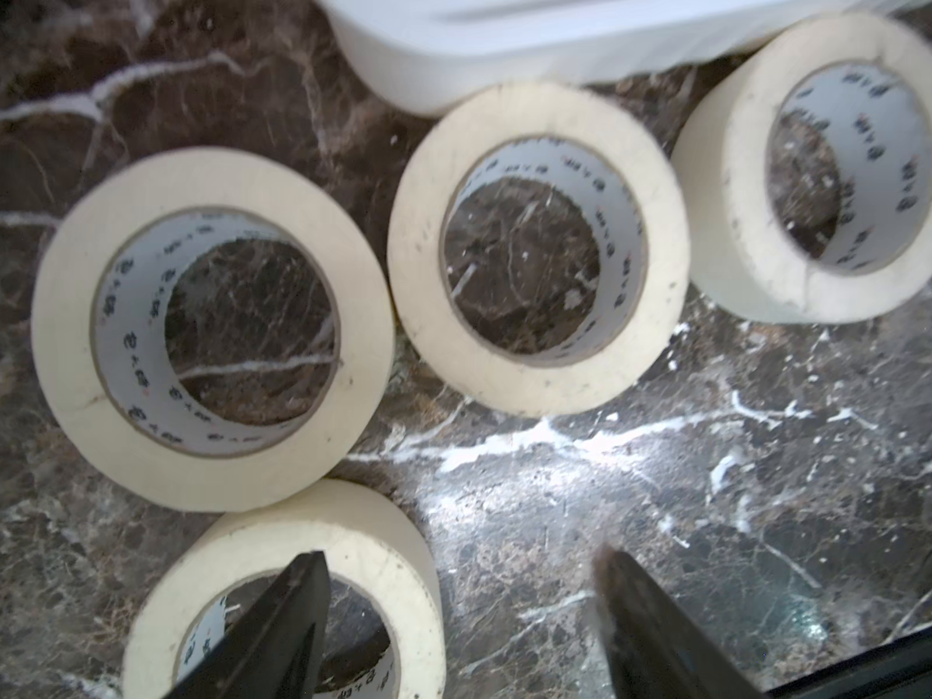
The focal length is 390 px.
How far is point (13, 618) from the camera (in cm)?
16.3
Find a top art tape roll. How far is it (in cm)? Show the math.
Location: (191, 200)
Opposite edges: (121, 484), (299, 175)
Apparent size = √((299 − 121)² + (484 − 175)²) = 357 px
Physical size ≈ 11.5 cm
Distance from the camera = focal length × physical size / apparent size = 390 × 11.5 / 357 = 12.6 cm
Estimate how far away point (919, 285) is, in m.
0.167
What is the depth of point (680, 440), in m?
0.197
